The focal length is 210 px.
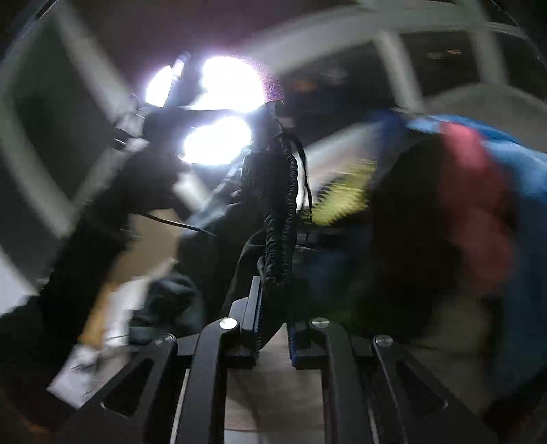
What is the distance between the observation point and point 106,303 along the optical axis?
68.4 centimetres

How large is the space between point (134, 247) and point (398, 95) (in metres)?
1.137

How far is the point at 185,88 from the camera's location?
0.110m

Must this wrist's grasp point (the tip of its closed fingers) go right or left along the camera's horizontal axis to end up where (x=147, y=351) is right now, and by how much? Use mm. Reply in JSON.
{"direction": "left", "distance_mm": 46}

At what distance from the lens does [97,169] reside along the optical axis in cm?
53.4

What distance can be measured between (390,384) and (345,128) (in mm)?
738

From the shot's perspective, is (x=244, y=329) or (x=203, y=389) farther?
(x=244, y=329)

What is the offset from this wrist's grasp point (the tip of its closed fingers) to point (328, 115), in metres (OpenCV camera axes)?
(0.182, -0.409, 0.479)

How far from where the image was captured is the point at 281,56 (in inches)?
17.76

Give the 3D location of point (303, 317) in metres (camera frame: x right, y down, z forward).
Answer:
(0.013, 0.037, 0.082)

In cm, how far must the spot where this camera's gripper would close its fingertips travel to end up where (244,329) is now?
5.6

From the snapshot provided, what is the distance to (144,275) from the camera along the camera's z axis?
713mm

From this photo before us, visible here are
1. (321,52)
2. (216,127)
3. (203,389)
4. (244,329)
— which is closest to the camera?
(203,389)

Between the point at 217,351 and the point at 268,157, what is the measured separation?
11.1cm

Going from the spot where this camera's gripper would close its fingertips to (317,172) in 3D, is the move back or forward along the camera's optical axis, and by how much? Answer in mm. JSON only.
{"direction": "forward", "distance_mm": 409}

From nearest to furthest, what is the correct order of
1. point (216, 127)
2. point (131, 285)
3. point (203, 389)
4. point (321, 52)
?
point (203, 389) < point (216, 127) < point (321, 52) < point (131, 285)

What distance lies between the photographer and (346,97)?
567 millimetres

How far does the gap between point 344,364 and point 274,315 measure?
0.164ft

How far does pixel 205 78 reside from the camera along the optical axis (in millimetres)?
108

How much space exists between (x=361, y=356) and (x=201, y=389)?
53 mm

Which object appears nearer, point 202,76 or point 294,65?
point 202,76

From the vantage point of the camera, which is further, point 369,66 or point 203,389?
point 369,66

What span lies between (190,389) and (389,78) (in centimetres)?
85.1

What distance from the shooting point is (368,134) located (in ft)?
1.788

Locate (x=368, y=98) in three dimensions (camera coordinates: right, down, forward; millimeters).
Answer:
(328, -442, 566)

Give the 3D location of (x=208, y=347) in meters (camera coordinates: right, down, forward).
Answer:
(-0.022, 0.040, 0.061)

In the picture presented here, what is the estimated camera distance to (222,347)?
64mm
